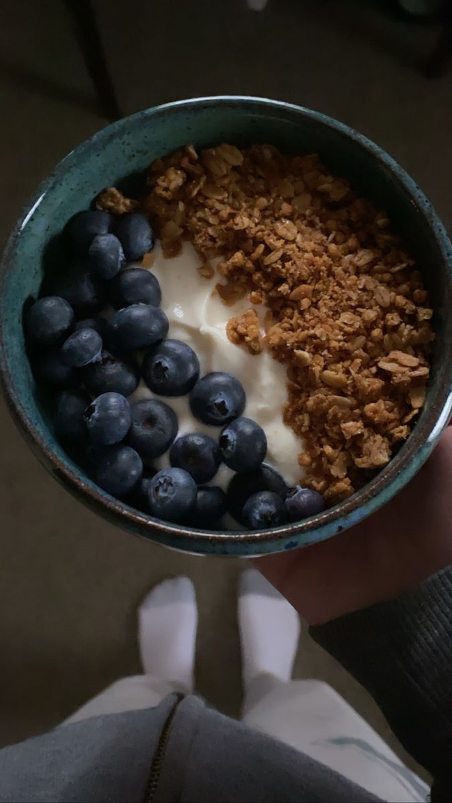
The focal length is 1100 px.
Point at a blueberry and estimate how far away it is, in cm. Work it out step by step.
Pixel: (152, 428)
Opposite edges: (148, 461), (155, 399)
Apparent size = sqrt((155 - 148)**2 + (461 - 399)**2) = 62 px
Real size ~ 1.7 cm
Distance = focal length * real size / apparent size = 1100 * 1.7 / 62 = 30.2 cm
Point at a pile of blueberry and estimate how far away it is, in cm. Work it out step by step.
Pixel: (165, 369)
Opposite edges: (63, 234), (252, 528)
Apparent size = sqrt((252 - 63)**2 + (528 - 234)**2) = 350 px
Real size ~ 9.7 cm
Distance = focal length * real size / apparent size = 1100 * 9.7 / 350 = 30.5 cm
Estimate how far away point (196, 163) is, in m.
0.322
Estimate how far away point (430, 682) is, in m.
0.373
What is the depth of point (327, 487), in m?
0.302
